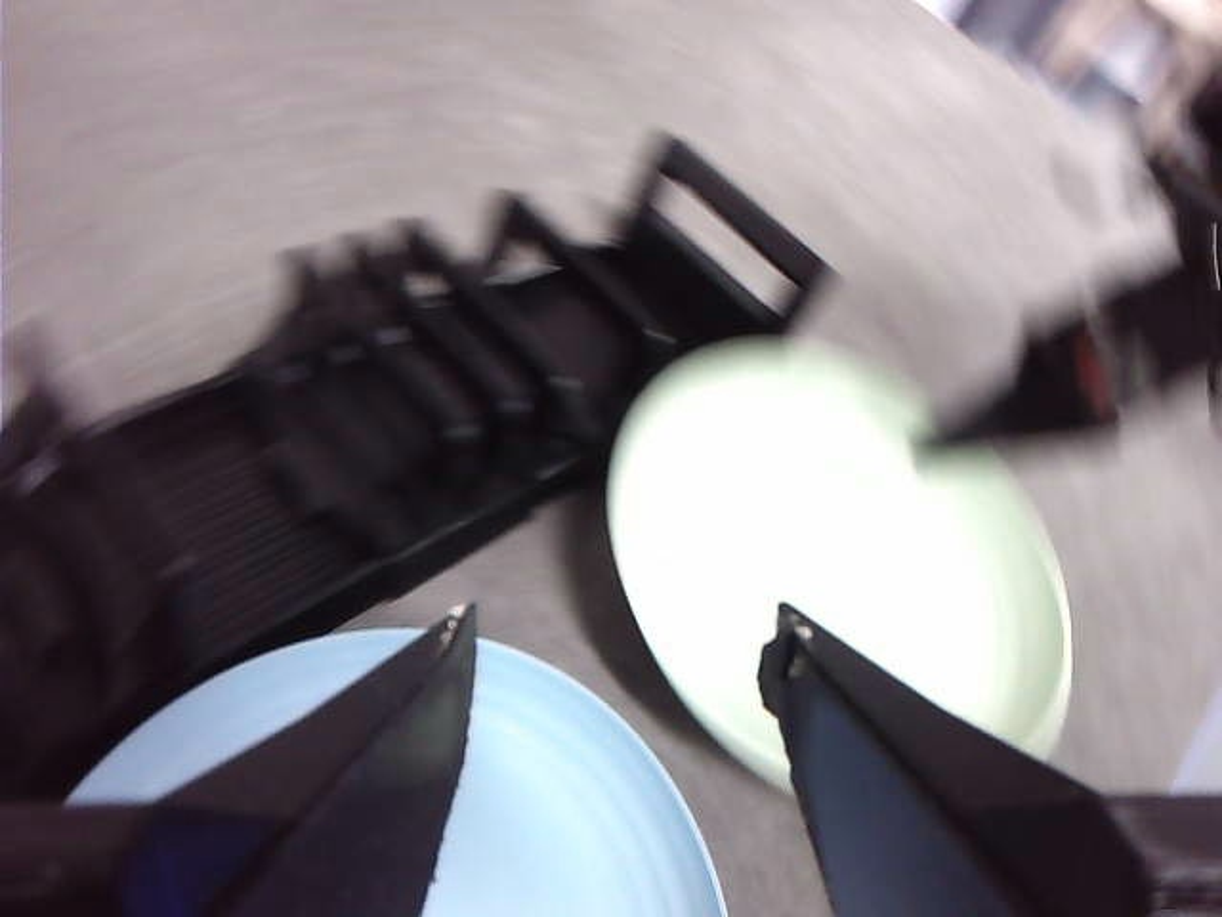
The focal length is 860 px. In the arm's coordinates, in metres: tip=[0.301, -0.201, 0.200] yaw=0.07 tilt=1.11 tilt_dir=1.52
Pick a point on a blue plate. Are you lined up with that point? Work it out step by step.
Blue plate: at (537, 805)
Where the gripper would land if lowered vertically: below the picture
Gap right in the picture: about 0.013 m
Gap up in the picture: about 0.044 m
Picture right, in the arm's axes = (cos(yaw), sin(yaw)) = (cos(0.07), sin(0.07)) = (0.998, 0.070)
Picture up, in the arm's axes = (-sin(yaw), cos(yaw)) = (-0.070, 0.998)
Move = gap right * picture right + gap up * picture up = 0.013 * (0.998, 0.070) + 0.044 * (-0.070, 0.998) = (0.010, 0.045) m
Target = tip + move = (0.301, -0.201) + (0.010, 0.045) = (0.311, -0.156) m
Length of the move = sqrt(0.010^2 + 0.045^2) = 0.046 m
Lined up (within 0.02 m)? 0.046 >= 0.02, so no
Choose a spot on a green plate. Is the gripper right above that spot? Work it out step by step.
Green plate: at (841, 554)
Where the gripper would land if lowered vertically: below the picture
Gap right in the picture: about 0.148 m
Gap up in the picture: about 0.171 m
Picture right, in the arm's axes = (cos(yaw), sin(yaw)) = (cos(0.07), sin(0.07)) = (0.998, 0.070)
Picture up, in the arm's axes = (-sin(yaw), cos(yaw)) = (-0.070, 0.998)
Move = gap right * picture right + gap up * picture up = 0.148 * (0.998, 0.070) + 0.171 * (-0.070, 0.998) = (0.136, 0.181) m
Target = tip + move = (0.301, -0.201) + (0.136, 0.181) = (0.437, -0.020) m
Length of the move = sqrt(0.136^2 + 0.181^2) = 0.226 m
Lined up (within 0.02 m)? 0.226 >= 0.02, so no
